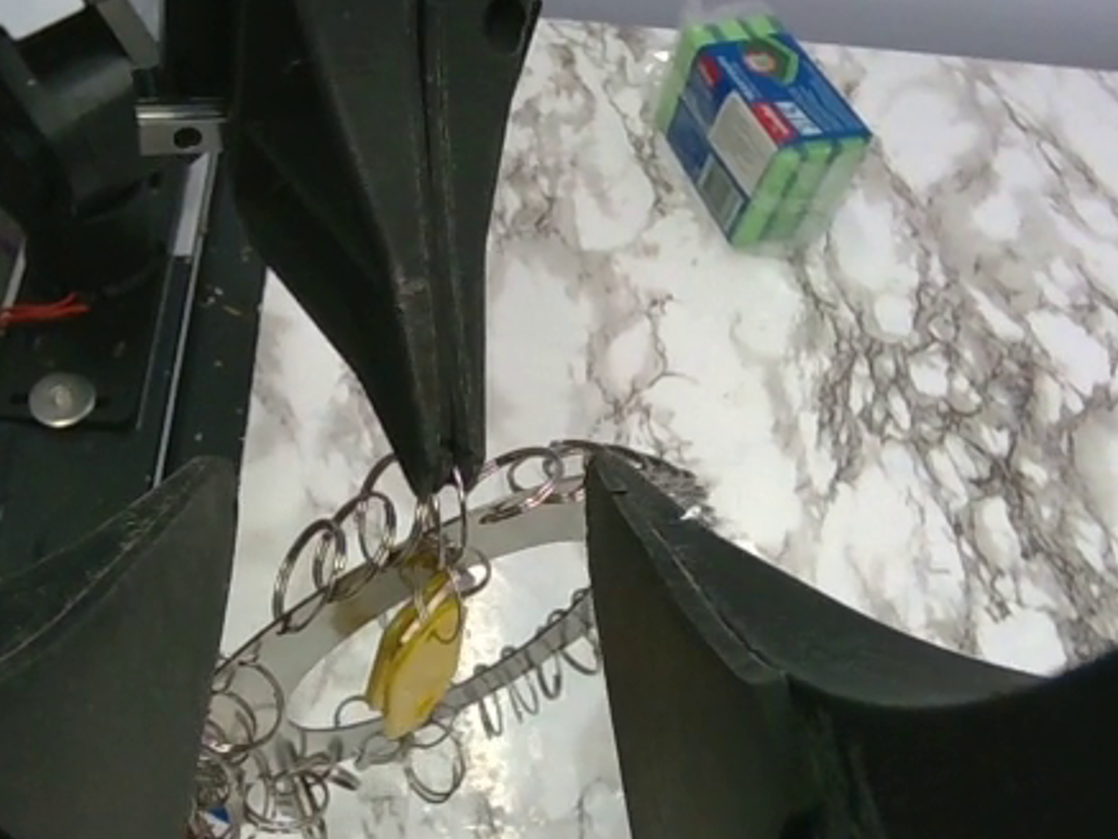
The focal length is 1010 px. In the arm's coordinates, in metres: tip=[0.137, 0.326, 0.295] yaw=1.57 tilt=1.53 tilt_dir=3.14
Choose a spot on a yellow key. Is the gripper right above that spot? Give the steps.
Yellow key: at (420, 648)
Spot straight below the gripper: (378, 615)
Offset right in the image ≈ 0.009 m
Offset up in the image ≈ -0.004 m
Image right, in the arm's axes = (cos(yaw), sin(yaw)) = (cos(1.57), sin(1.57)) = (0.001, 1.000)
Image up, in the arm's axes = (-sin(yaw), cos(yaw)) = (-1.000, 0.001)
Move = offset right × image right + offset up × image up = 0.009 × (0.001, 1.000) + (-0.004) × (-1.000, 0.001) = (0.004, 0.009) m
Target = tip + move = (0.137, 0.326) + (0.004, 0.009) = (0.141, 0.335) m
Distance to move = √(0.004² + 0.009²) = 0.010 m
Lined up (within 0.02 m)? 0.010 < 0.02, so yes
